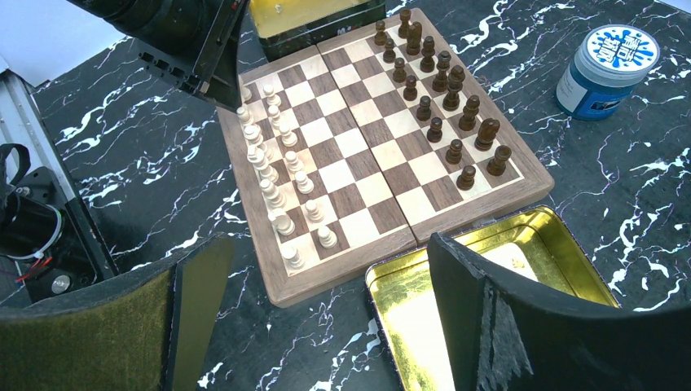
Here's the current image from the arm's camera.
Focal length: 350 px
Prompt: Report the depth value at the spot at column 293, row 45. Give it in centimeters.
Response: Its depth is about 44.0 centimeters.

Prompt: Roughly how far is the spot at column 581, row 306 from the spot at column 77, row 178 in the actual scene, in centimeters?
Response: That's roughly 53.5 centimeters.

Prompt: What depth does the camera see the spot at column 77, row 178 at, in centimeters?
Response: Maybe 43.9 centimeters.

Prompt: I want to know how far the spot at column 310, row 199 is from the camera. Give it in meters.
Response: It's about 0.355 meters away.

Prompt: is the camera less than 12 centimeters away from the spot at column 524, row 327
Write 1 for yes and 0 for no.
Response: 1

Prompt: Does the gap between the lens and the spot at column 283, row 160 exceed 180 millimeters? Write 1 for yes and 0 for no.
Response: 1

